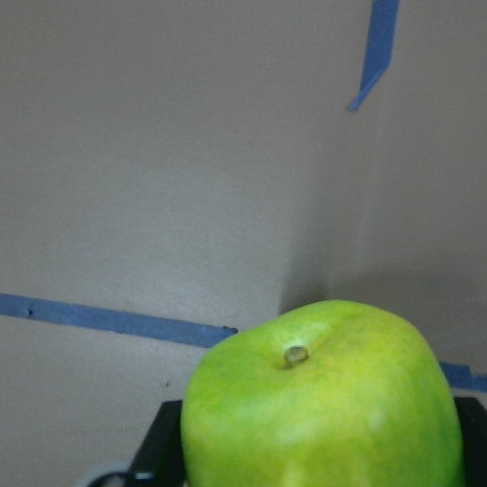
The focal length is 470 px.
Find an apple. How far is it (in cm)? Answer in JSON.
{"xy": [331, 395], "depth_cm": 11.7}
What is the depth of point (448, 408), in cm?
13.1
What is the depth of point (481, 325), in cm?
18.4
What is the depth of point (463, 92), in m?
0.177
